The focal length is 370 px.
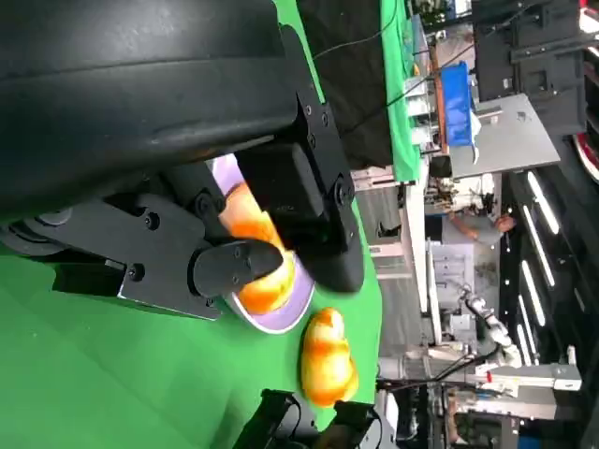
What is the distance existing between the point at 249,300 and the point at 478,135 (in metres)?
1.560

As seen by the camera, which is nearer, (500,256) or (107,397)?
(107,397)

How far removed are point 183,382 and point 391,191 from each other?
5.035 meters

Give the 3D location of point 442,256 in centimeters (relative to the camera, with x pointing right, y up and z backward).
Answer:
(210.1, -47.3, -562.6)

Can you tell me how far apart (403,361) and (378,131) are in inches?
88.26

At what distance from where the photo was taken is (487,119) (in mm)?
1570

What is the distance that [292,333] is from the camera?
37.9 cm

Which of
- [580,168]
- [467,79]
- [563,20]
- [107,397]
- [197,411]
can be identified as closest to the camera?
[107,397]

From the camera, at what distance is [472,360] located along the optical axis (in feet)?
8.190

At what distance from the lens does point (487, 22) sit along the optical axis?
2157 millimetres

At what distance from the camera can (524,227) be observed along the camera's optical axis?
5206 millimetres

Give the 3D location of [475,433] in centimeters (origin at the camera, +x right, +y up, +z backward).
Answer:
(133.3, -162.4, -283.6)

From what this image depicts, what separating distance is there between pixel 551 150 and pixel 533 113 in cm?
29.0

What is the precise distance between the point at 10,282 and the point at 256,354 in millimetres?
202

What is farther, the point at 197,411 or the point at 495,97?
the point at 495,97

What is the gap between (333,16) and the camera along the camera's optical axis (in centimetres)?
90.1

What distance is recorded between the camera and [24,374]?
138 mm

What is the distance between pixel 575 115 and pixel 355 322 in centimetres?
226.1

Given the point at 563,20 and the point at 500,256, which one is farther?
the point at 500,256

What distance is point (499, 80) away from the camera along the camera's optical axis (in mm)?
2197

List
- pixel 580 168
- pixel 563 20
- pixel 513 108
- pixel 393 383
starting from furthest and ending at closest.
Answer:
1. pixel 580 168
2. pixel 393 383
3. pixel 563 20
4. pixel 513 108

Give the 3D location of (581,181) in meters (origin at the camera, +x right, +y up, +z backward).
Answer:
(3.727, 0.608, -4.901)

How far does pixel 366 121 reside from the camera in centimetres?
106.1
